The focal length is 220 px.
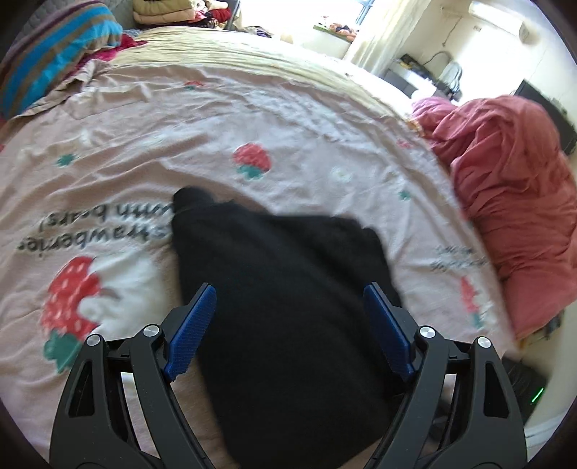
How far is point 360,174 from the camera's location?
37.5 cm

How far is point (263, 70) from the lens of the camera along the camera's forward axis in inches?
22.04

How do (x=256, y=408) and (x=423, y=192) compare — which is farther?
(x=423, y=192)

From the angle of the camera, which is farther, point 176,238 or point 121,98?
point 121,98

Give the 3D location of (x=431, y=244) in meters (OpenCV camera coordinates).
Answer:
(0.256, 0.025, 0.338)

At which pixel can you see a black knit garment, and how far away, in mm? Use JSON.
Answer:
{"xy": [274, 289], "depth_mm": 157}

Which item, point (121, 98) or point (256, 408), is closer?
point (256, 408)

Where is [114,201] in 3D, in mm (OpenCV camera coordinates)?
(-191, -32, 189)

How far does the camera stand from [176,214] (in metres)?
0.173

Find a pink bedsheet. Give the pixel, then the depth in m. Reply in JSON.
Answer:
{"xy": [252, 119], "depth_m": 0.358}

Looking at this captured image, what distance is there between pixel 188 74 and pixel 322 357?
1.804ft

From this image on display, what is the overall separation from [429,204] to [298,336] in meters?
0.431

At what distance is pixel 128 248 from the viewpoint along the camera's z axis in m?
0.173

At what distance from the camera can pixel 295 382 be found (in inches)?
4.93

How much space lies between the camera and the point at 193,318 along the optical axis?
0.085 meters

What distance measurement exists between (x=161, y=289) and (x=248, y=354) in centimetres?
9.8

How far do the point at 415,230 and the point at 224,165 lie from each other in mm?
322

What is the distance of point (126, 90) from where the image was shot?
0.935 ft

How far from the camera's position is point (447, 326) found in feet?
0.810
